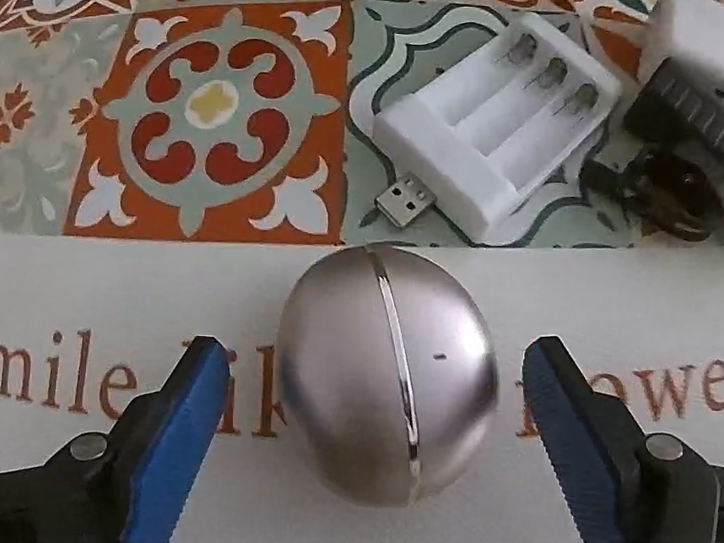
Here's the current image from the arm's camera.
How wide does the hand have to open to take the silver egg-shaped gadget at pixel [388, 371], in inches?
1.9
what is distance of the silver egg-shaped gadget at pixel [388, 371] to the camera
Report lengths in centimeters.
10.8
